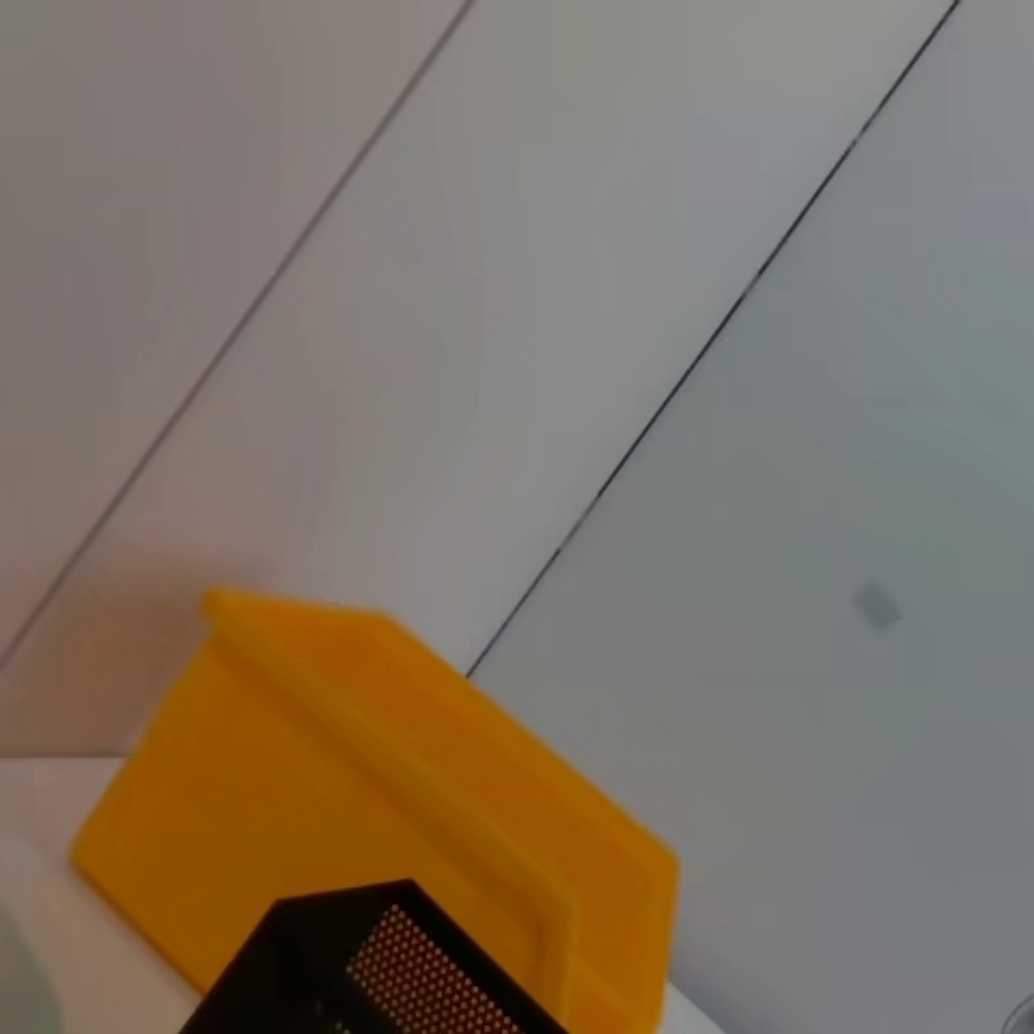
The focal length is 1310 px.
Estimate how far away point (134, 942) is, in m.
0.485
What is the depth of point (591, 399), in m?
0.777
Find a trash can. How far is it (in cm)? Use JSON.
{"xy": [365, 795], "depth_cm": 46.4}
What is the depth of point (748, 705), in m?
0.848
